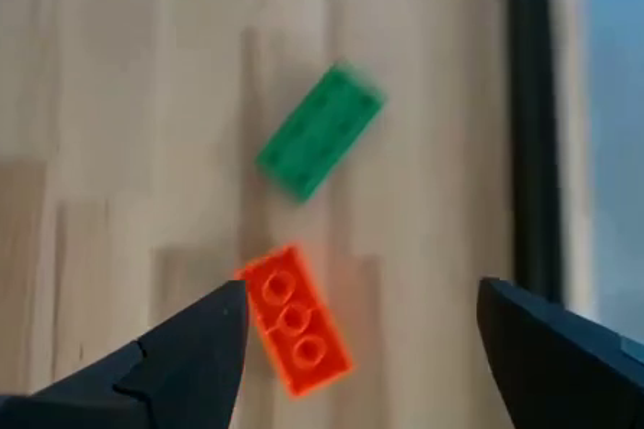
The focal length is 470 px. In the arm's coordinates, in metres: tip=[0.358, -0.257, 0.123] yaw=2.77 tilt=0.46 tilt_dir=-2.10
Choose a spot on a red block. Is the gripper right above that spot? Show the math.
Red block: pixel (296, 322)
Going straight down, the gripper lands at: (324, 280)
Offset right in the picture ≈ -0.014 m
Offset up in the picture ≈ -0.018 m
Picture right, in the arm's axes = (cos(yaw), sin(yaw)) = (cos(2.77), sin(2.77)) = (-0.932, 0.363)
Picture up, in the arm's axes = (-sin(yaw), cos(yaw)) = (-0.363, -0.932)
Move = offset right × picture right + offset up × picture up = -0.014 × (-0.932, 0.363) + (-0.018) × (-0.363, -0.932) = (0.020, 0.012) m
Goal = tip + move = (0.358, -0.257) + (0.020, 0.012) = (0.378, -0.245) m
Distance to move = √(0.020² + 0.012²) = 0.023 m
Lined up (within 0.02 m)? 0.023 ≥ 0.02, so no
